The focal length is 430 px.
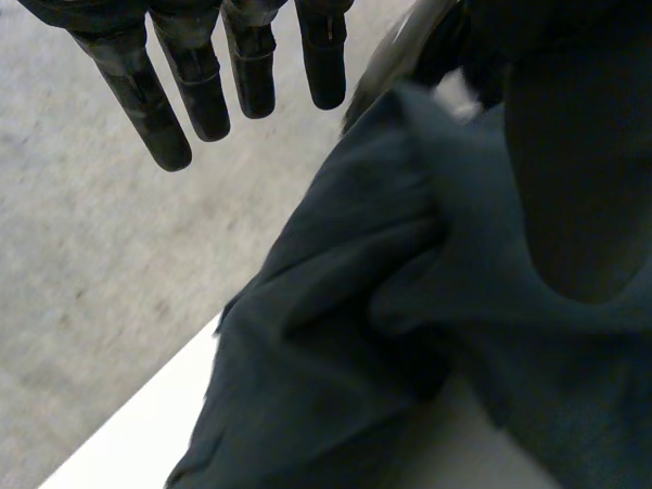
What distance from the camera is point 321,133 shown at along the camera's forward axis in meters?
1.03

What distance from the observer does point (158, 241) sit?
2.370 ft

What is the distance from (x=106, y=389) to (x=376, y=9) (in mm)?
1244

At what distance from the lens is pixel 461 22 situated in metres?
0.24

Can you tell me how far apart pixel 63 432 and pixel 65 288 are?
0.20 meters

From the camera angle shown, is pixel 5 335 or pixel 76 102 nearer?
pixel 5 335

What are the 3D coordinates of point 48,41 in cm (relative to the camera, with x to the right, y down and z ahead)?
(-43.9, -32.1, 67.9)

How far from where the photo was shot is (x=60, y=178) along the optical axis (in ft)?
2.12

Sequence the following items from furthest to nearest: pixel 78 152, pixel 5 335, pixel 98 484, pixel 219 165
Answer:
pixel 219 165 > pixel 78 152 > pixel 5 335 > pixel 98 484

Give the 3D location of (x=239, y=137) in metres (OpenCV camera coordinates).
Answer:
(-0.177, -0.220, 0.875)

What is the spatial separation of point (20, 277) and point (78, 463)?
262 millimetres

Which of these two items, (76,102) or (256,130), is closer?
(76,102)

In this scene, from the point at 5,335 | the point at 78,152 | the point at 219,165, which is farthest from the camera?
the point at 219,165

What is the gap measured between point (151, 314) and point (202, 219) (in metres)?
0.19

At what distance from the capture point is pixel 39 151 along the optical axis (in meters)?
0.64

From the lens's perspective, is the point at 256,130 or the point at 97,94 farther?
the point at 256,130

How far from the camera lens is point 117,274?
2.197 ft

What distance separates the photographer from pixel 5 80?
2.067 ft

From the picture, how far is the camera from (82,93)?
695mm

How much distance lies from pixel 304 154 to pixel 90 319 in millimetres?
559

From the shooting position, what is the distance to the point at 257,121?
912 millimetres

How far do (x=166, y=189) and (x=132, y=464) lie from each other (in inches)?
18.24

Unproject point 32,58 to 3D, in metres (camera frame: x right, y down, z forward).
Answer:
(-0.450, -0.286, 0.659)
